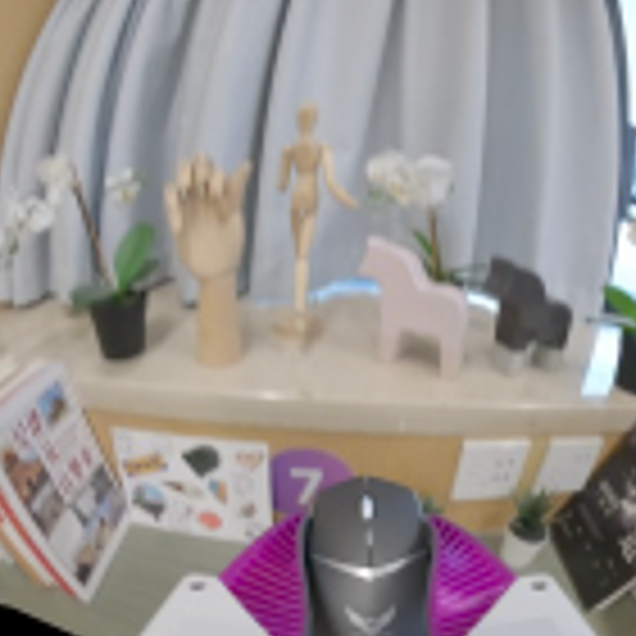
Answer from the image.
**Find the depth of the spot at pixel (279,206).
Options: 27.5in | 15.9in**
27.5in

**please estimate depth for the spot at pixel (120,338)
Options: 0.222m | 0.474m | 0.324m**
0.474m

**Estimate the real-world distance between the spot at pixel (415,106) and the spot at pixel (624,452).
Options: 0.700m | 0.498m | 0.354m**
0.700m

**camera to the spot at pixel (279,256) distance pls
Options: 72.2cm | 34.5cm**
72.2cm

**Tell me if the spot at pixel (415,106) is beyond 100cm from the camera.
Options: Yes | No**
No

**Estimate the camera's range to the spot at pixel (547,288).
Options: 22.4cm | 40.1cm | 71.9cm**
71.9cm

